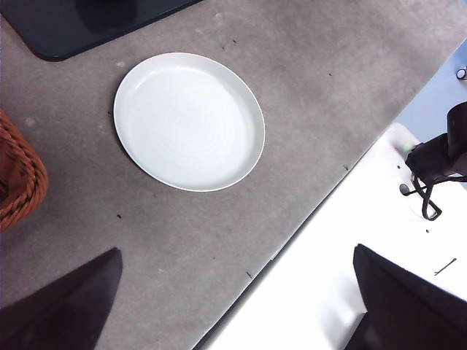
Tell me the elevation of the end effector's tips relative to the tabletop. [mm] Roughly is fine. about 252 millimetres
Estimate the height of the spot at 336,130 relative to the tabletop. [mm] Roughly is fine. about 0 millimetres
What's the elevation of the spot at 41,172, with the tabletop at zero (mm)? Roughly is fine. about 62 millimetres
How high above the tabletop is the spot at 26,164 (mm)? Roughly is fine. about 66 millimetres
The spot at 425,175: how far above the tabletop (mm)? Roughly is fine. about 22 millimetres
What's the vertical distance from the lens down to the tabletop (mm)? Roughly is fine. about 369 millimetres
